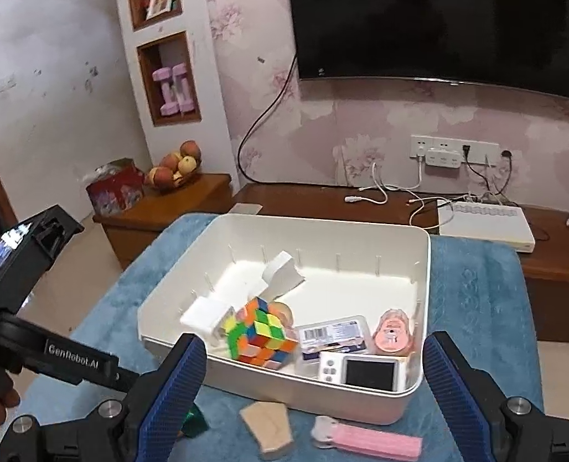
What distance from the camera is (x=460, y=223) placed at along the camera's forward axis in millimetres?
985

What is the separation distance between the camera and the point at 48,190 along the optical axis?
1953 mm

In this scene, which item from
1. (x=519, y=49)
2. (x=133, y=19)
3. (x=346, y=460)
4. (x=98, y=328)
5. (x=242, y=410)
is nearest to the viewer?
(x=346, y=460)

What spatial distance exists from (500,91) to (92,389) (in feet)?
4.36

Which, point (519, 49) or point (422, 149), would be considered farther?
point (422, 149)

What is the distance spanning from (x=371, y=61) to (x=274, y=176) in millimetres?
663

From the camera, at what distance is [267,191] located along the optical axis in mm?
1461

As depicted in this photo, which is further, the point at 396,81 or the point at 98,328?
the point at 396,81

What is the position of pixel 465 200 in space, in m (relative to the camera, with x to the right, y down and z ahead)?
(0.674, -0.120, 1.149)

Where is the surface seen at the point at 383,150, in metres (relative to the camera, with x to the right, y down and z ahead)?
(0.369, -0.307, 1.231)

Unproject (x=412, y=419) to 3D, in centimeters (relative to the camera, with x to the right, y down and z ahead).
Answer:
(12.6, 19.0, 29.0)

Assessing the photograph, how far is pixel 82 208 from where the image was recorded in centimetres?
224.7

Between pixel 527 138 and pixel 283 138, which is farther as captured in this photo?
pixel 283 138

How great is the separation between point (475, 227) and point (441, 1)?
73.8 cm

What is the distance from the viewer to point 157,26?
1145mm

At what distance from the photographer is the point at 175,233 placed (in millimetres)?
671

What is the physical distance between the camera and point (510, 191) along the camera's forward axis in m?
1.09

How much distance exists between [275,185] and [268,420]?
125.4 cm

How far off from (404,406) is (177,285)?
313mm

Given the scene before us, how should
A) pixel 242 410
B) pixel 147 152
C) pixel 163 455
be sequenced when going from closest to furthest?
pixel 163 455, pixel 242 410, pixel 147 152

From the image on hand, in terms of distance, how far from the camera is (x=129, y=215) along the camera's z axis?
122.1 cm

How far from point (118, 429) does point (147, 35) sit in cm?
151.6

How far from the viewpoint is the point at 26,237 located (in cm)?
16.5
